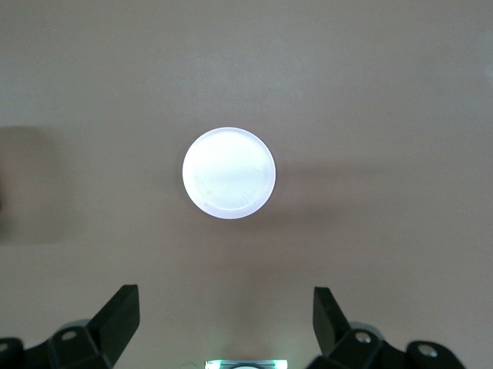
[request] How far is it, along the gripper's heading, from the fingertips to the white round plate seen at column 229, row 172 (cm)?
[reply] 44.7 cm
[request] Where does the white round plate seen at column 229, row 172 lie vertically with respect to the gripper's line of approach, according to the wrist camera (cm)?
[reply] Up 3.5 cm
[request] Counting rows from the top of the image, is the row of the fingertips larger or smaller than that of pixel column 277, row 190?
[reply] Larger
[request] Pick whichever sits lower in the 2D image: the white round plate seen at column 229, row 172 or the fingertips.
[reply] The fingertips
